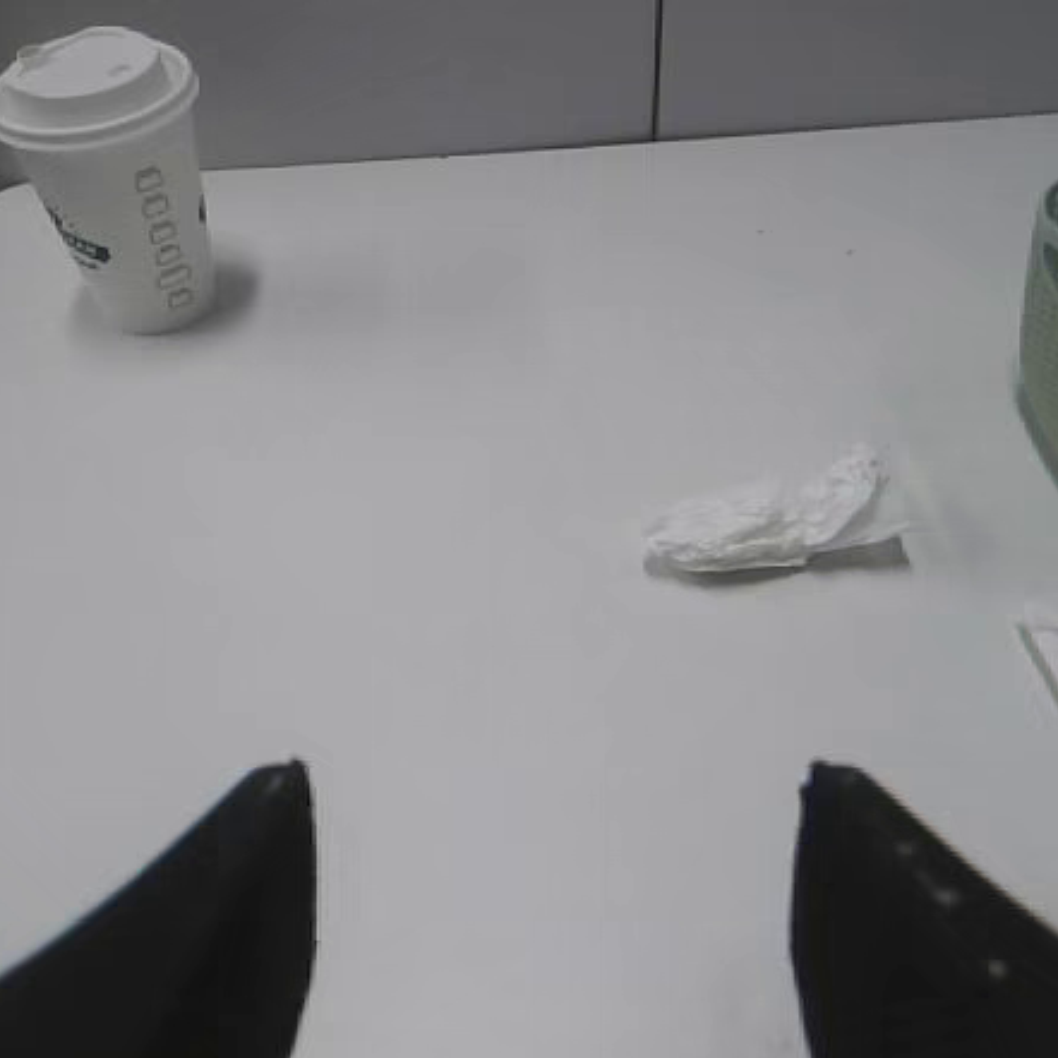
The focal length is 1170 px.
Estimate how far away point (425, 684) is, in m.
0.430
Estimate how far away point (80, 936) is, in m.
0.085
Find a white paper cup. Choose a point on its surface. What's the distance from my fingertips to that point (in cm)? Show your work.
Where the fingertips would meet: pixel (554, 857), depth ≈ 12.0 cm
White paper cup: pixel (104, 178), depth ≈ 51.7 cm
Ahead = object depth - fingertip depth = 51.7 - 12.0 = 39.7 cm
Right of the fingertips ≈ -18.9 cm
Down from the fingertips ≈ -19.0 cm
Total distance = sqrt(ahead^2 + right^2 + down^2) = sqrt(39.7^2 + (-18.9)^2 + (-19.0)^2) = 47.9 cm
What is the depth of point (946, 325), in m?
0.567
